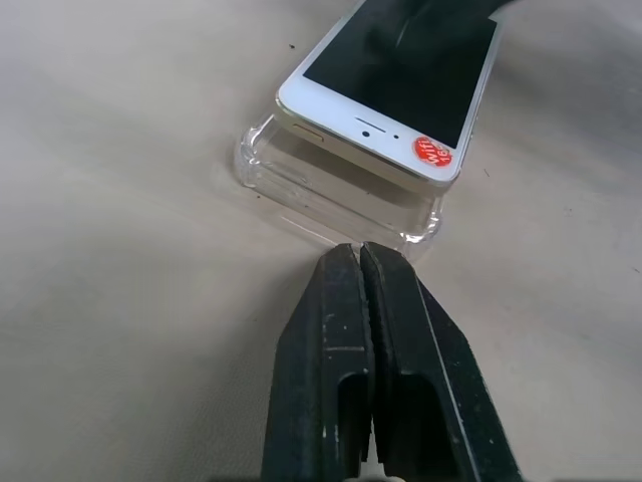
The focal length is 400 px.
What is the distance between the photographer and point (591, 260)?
0.127m

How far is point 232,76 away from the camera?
129mm

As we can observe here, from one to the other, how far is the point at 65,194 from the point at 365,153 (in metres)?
0.076

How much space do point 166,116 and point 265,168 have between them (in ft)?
0.110

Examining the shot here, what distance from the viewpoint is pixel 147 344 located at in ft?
0.281

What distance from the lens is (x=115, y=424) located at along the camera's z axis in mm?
77

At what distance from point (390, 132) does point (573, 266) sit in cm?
7.3

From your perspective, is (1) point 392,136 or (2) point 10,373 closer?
(2) point 10,373

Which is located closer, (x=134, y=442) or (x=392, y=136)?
(x=134, y=442)

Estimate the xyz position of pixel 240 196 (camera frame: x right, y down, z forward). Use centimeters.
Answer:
(-2.3, -1.3, 11.0)

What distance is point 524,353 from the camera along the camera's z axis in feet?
0.343

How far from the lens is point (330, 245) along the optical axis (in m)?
0.111

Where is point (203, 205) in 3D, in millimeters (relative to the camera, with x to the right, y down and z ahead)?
(-32, -10, 106)

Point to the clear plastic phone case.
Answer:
[337, 196]

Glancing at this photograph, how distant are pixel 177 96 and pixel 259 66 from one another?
31 millimetres

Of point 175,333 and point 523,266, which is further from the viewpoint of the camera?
point 523,266

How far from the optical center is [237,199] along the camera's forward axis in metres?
0.110

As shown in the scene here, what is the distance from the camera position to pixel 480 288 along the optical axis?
113mm
